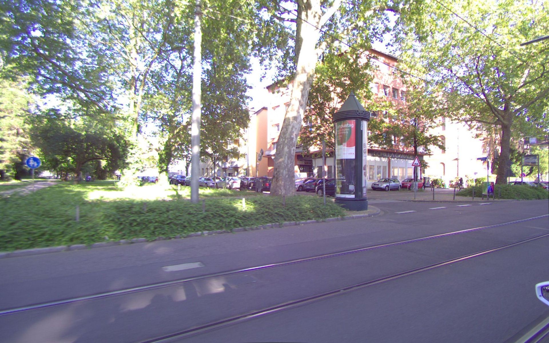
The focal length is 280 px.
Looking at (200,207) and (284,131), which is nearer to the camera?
(200,207)

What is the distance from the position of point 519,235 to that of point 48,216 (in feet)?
39.6

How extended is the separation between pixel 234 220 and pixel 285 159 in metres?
4.30

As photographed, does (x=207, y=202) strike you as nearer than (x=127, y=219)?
No

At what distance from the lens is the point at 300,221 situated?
9709 mm

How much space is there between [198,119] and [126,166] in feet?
67.7

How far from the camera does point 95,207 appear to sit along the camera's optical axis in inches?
297

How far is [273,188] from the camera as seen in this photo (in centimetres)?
1201

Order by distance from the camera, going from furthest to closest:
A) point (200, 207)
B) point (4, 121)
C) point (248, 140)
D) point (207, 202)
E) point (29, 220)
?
point (248, 140)
point (4, 121)
point (207, 202)
point (200, 207)
point (29, 220)

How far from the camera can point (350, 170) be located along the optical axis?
1273cm

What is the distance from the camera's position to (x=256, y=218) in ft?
30.0

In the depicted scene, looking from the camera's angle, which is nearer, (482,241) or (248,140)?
(482,241)

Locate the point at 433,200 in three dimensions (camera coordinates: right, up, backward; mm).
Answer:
(9917, -1659, -17854)

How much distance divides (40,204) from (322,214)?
8.49m

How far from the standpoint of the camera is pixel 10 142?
35.8 meters

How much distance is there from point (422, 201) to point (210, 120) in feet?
72.3

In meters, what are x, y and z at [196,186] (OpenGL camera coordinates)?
(-2.81, -0.42, -9.86)

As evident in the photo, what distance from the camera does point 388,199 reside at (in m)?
18.4

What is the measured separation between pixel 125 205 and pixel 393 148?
32.9 meters

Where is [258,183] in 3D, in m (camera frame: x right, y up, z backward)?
(-1.37, -0.71, -21.08)

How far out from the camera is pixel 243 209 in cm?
913

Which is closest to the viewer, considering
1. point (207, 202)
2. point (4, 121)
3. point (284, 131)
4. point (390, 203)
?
point (207, 202)

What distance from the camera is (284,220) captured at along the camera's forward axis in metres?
9.48
